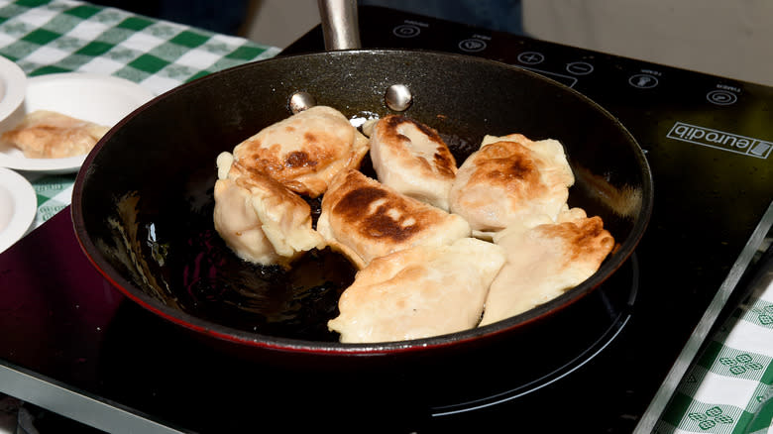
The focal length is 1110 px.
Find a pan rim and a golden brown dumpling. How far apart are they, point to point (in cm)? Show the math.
Pan rim: at (368, 347), depth ≈ 47.6 cm
Golden brown dumpling: at (419, 293), depth ≈ 54.6 cm
Gap across the image ≈ 3.0 cm
Depth gap = 54.6 − 47.6 = 7.0 cm
Straight-line distance = √(gap across the image² + depth gap²) = √(3.0² + 7.0²) = 7.6 cm
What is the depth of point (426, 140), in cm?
67.1
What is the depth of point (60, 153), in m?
0.747
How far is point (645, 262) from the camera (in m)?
0.600
